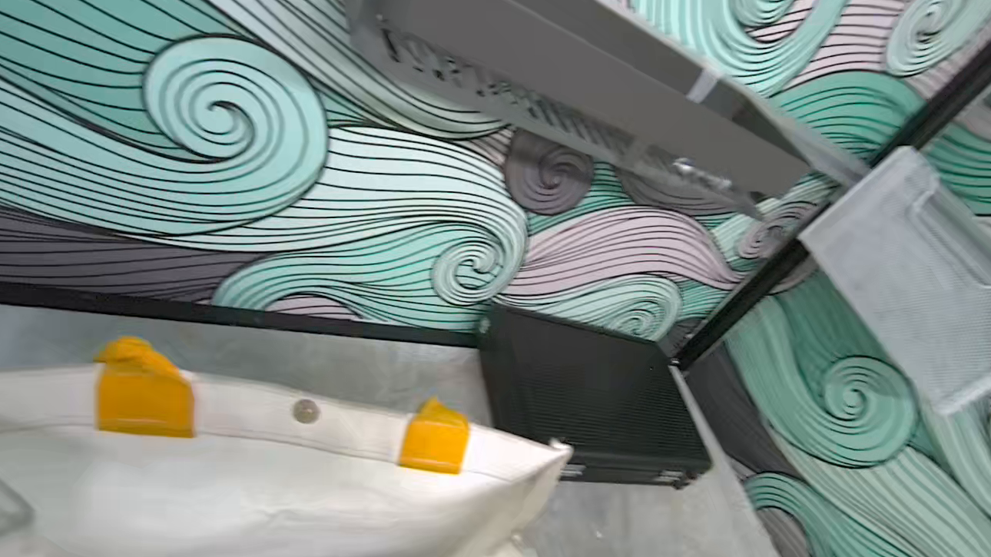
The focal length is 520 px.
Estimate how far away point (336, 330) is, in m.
0.59
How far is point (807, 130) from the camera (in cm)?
60.5
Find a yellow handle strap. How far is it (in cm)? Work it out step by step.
Location: (144, 395)
Opposite edges: (144, 340), (144, 434)
Apparent size = 434 − 340 = 94 px
Real size ≈ 4.3 cm
Distance = focal length × real size ÷ apparent size = 520 × 4.3 ÷ 94 = 23.8 cm
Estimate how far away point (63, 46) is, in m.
0.35
